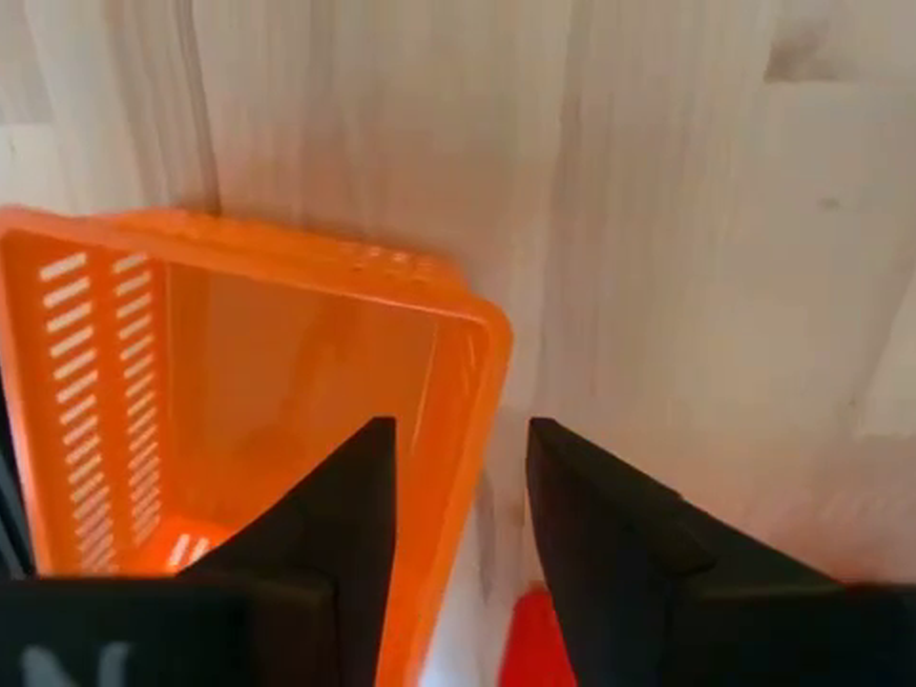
Input: Am I to the right of the orange basket at (231, 382), meaning I should slide left?
Output: Yes
Input: How far does the TCP still need to travel forward to reach the level of the orange basket at (231, 382)? Answer in a sentence.
Output: Along the gripper's pointing direction, the orange basket at (231, 382) lies ahead of the fingertips by 9.6 cm.
